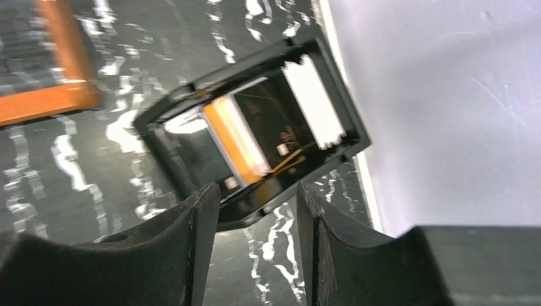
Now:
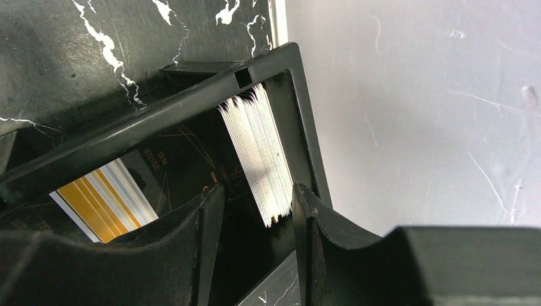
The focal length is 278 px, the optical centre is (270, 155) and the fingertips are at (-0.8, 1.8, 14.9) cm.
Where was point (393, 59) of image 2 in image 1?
[406, 30]
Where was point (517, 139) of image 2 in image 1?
[492, 49]
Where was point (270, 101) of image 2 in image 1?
[313, 64]
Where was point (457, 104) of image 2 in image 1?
[449, 43]
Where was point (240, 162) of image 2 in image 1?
[301, 112]
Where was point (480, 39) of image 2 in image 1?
out of view
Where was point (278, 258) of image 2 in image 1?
[328, 162]
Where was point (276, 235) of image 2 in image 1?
[332, 152]
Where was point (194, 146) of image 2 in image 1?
[276, 108]
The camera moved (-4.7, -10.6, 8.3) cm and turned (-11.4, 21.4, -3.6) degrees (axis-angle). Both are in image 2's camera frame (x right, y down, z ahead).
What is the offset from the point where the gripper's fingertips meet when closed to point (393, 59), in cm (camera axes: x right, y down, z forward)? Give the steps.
In image 1: (406, 30)
Lens distortion: small
Without the rotation = (406, 30) rotated by (11.4, -21.4, 3.6) degrees = (309, -19)
Shift in x = 309 − 393 = -84 px
Pixels from centre = 309 − 270 = 39 px
Depth = (focal length × move right − pixels from centre × move ahead) ÷ shift = (278 × (-4.7) − 39 × 8.3) ÷ (-84) = (-1306.6 − 323.7) ÷ (-84) = -1630.3 ÷ (-84) = 19.4 cm
Right of the camera ≈ 8.7 cm
Down from the camera ≈ -6.8 cm
Offset = (right, down, depth) − fingertips = (8.7, -6.8, 19.4) − (-0.8, 1.8, 14.9) = (9.5, -8.6, 4.5) cm
Would closing now pinch that exact spot? no
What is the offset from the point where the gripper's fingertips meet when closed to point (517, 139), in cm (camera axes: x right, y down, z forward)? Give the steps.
In image 1: (492, 49)
Lens distortion: small
Without the rotation = (492, 49) rotated by (11.4, -21.4, 3.6) degrees = (374, 18)
Shift in x = 374 − 517 = -143 px
Pixels from centre = 374 − 270 = 104 px
Depth = (focal length × move right − pixels from centre × move ahead) ÷ shift = (278 × (-4.7) − 104 × 8.3) ÷ (-143) = (-1306.6 − 863.2) ÷ (-143) = -2169.8 ÷ (-143) = 15.2 cm
Right of the camera ≈ 13.7 cm
Down from the camera ≈ -0.9 cm
Offset = (right, down, depth) − fingertips = (13.7, -0.9, 15.2) − (-0.8, 1.8, 14.9) = (14.5, -2.7, 0.3) cm
Would closing now pinch that exact spot? no
